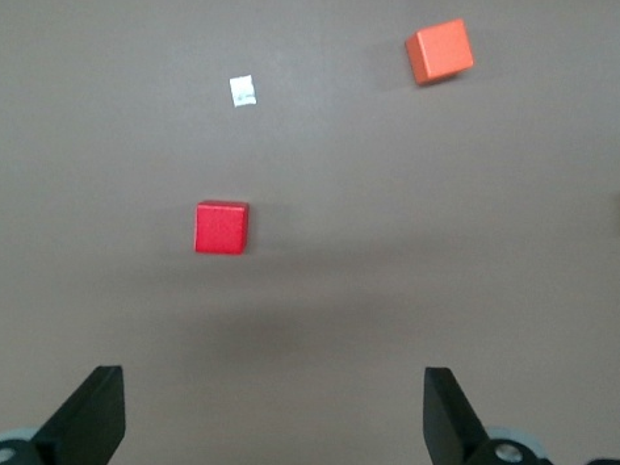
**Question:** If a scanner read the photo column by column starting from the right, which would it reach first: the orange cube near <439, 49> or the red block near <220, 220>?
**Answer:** the orange cube

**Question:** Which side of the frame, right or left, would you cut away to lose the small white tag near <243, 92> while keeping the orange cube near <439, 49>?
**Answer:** left

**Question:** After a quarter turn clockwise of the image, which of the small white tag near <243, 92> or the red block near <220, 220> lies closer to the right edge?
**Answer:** the small white tag

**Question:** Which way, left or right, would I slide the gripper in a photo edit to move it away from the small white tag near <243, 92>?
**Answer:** right

